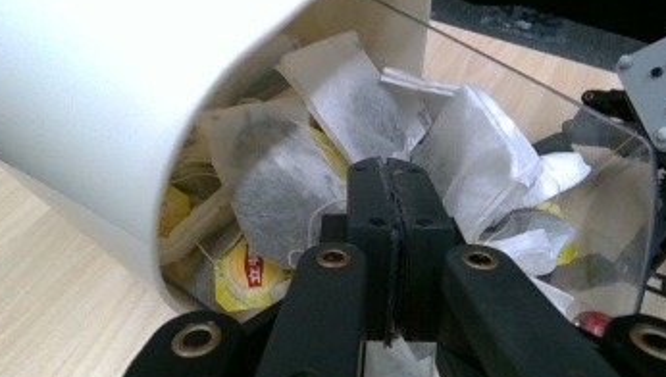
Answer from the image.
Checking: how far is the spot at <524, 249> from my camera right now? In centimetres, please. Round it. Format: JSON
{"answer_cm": 14}

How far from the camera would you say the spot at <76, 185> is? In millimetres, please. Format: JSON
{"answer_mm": 93}

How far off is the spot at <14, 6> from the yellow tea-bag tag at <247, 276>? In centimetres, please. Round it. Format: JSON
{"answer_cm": 9}

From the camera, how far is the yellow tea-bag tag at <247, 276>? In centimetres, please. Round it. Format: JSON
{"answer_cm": 14}

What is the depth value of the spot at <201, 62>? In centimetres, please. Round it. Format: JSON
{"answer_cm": 8}

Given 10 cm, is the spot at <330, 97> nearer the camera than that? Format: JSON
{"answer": false}

